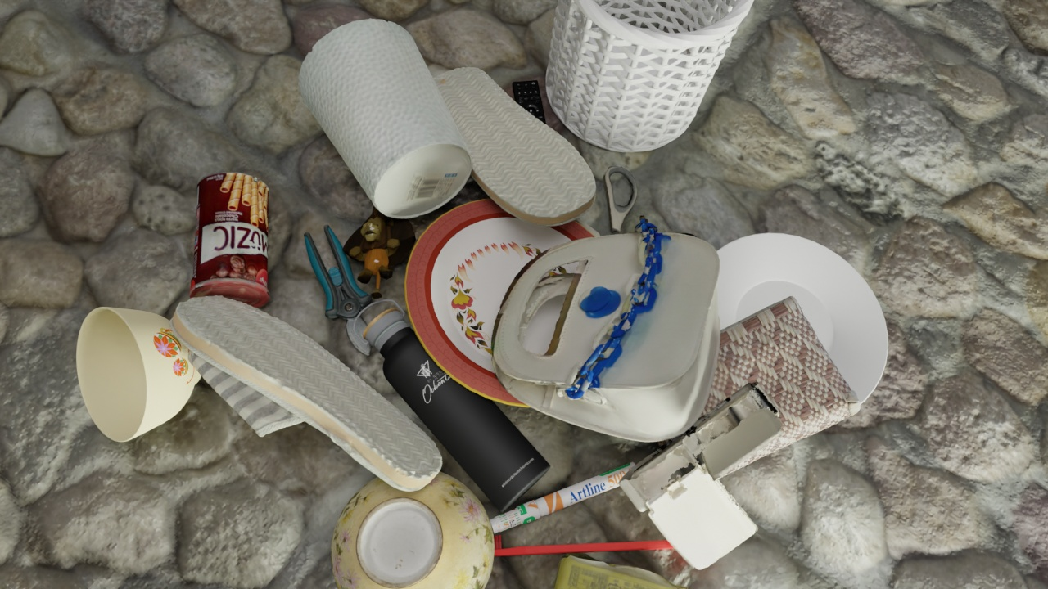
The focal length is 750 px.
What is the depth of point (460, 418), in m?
0.669
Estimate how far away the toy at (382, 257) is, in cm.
74.6
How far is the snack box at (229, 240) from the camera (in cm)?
73.7
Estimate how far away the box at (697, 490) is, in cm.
59.4
